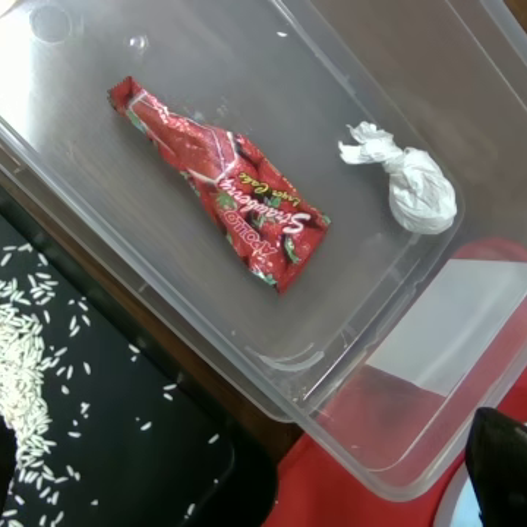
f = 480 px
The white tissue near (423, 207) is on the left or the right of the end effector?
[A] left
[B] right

[B]

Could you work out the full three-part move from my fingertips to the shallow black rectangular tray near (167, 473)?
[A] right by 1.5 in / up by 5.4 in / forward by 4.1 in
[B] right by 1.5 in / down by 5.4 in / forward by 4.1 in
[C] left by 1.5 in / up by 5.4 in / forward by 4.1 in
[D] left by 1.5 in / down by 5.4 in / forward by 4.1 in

[D]

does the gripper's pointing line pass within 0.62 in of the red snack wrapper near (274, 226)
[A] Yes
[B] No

[B]

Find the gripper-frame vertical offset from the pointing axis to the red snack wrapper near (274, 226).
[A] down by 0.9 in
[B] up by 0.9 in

[A]

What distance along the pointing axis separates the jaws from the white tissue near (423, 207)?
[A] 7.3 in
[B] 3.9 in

[A]

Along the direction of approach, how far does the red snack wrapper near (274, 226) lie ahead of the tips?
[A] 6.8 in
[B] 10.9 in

[A]

